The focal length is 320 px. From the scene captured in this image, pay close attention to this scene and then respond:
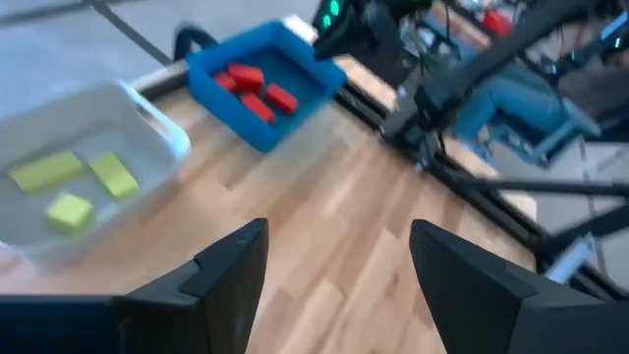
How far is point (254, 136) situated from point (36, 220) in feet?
0.92

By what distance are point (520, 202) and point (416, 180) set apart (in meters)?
0.29

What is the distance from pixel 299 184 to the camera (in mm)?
513

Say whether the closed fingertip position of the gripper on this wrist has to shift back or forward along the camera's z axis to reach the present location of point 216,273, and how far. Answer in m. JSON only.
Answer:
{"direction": "back", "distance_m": 0.042}

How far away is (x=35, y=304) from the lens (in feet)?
0.12

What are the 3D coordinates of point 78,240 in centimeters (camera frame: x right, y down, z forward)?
(-22.5, 5.7, 29.8)

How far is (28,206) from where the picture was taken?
0.34 m

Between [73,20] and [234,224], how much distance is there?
1.89m

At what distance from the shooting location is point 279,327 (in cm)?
37.9

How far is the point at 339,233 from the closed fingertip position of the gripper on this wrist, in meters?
0.39

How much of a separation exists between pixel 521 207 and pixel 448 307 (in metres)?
0.76

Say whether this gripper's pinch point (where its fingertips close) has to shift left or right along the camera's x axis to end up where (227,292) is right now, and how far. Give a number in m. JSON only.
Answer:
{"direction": "left", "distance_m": 0.029}

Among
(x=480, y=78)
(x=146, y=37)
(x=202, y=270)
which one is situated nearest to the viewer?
(x=202, y=270)

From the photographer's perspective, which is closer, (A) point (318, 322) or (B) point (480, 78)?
(A) point (318, 322)

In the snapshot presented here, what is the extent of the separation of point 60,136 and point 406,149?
0.56m

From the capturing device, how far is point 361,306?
0.44 m

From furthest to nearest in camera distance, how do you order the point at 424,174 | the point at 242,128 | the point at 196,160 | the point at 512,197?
the point at 512,197 > the point at 424,174 > the point at 242,128 > the point at 196,160

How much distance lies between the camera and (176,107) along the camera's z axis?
498mm

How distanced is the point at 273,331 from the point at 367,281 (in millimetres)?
156

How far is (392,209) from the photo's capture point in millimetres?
564

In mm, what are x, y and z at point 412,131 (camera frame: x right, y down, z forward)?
(193, -99, 642)

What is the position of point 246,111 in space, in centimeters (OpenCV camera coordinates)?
(-10.4, -10.1, 47.0)

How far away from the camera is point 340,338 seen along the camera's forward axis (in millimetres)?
400

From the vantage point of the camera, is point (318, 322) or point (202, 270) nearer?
point (202, 270)

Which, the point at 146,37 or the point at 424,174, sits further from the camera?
the point at 146,37

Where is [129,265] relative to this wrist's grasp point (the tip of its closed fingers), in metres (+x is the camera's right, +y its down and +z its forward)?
(-0.219, 0.077, 0.242)

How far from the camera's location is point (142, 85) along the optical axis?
47.7 cm
